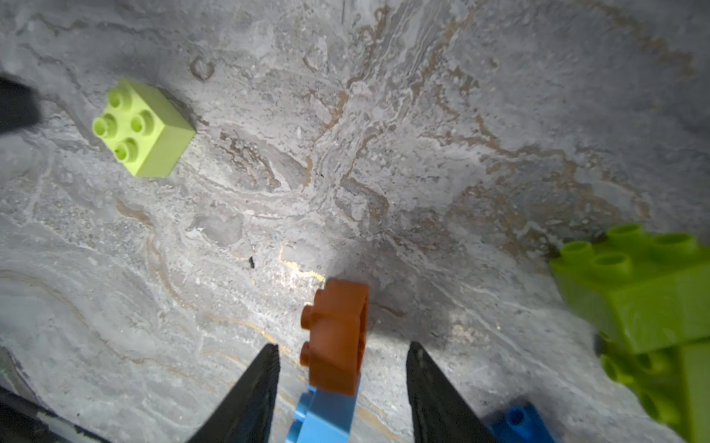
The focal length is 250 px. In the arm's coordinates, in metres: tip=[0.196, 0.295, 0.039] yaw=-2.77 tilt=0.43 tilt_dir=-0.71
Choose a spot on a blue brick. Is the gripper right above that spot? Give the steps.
Blue brick: pixel (327, 417)
Where the gripper would land: (346, 356)
Error right in the image: about -0.009 m
Error up in the image: about -0.028 m
Image right, in the arm's axes = (cos(yaw), sin(yaw)) = (cos(-2.77), sin(-2.77)) = (-0.932, -0.363)
Image up, in the arm's axes = (-sin(yaw), cos(yaw)) = (0.363, -0.932)
Move = error right * image right + error up * image up = -0.009 * (-0.932, -0.363) + (-0.028) * (0.363, -0.932) = (-0.002, 0.029) m
New position = tip + move = (0.196, 0.295) + (-0.002, 0.029) = (0.194, 0.324) m
Distance to move = sqrt((-0.002)^2 + 0.029^2) = 0.029 m
Lined up (within 0.02 m)? 0.029 >= 0.02, so no
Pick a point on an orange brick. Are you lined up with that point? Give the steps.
Orange brick: pixel (337, 337)
Where the gripper would land: (346, 356)
Error right in the image: about -0.004 m
Error up in the image: about 0.007 m
Image right, in the arm's axes = (cos(yaw), sin(yaw)) = (cos(-2.77), sin(-2.77)) = (-0.932, -0.363)
Image up, in the arm's axes = (-sin(yaw), cos(yaw)) = (0.363, -0.932)
Move = error right * image right + error up * image up = -0.004 * (-0.932, -0.363) + 0.007 * (0.363, -0.932) = (0.006, -0.005) m
New position = tip + move = (0.196, 0.295) + (0.006, -0.005) = (0.202, 0.290) m
Distance to move = sqrt(0.006^2 + (-0.005)^2) = 0.008 m
Lined up (within 0.02 m)? 0.008 < 0.02, so yes
